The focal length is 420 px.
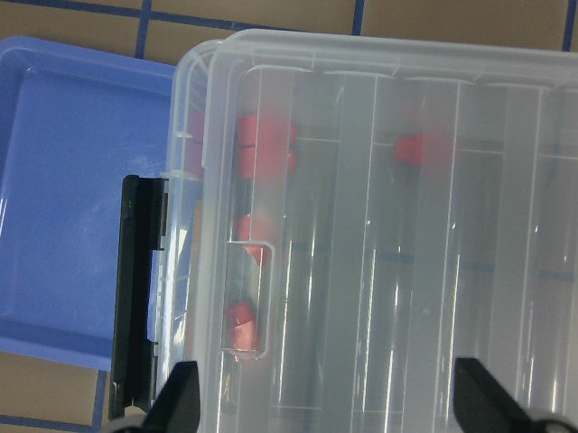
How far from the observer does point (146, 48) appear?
0.466 m

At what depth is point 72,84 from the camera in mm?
462

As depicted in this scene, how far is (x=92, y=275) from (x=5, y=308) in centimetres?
10.4

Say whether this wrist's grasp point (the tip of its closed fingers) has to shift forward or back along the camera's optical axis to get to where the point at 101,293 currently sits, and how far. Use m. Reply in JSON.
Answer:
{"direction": "forward", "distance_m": 0.306}

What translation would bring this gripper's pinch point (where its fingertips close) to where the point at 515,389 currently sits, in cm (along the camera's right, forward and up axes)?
(14.0, 12.3, -5.9)

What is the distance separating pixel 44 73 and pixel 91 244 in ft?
0.640

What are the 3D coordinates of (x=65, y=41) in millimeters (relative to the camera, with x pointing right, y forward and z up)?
(-251, 463, 197)

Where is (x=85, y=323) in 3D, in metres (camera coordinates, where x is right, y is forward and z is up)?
(-0.230, 0.466, -0.117)

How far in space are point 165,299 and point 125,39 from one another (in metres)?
0.319

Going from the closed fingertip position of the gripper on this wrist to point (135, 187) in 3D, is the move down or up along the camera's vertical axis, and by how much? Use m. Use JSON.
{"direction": "up", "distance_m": 0.079}

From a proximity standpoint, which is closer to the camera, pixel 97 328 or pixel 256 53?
pixel 256 53

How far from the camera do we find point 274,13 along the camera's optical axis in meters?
0.470

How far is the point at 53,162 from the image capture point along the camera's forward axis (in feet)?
1.521

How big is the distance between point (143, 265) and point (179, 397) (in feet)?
0.644

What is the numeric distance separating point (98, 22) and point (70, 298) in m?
0.309

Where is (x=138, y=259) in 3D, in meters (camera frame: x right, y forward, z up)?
(-0.109, 0.300, -0.029)

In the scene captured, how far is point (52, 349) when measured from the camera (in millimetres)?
442

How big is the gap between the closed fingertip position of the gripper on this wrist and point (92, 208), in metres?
0.390

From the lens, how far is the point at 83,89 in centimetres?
46.3

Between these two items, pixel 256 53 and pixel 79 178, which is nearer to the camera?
pixel 256 53

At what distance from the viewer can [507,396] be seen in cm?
11.7

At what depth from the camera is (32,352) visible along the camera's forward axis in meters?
0.441

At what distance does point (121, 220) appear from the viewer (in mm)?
291

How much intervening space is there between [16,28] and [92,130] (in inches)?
5.56

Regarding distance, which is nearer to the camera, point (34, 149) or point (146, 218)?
point (146, 218)
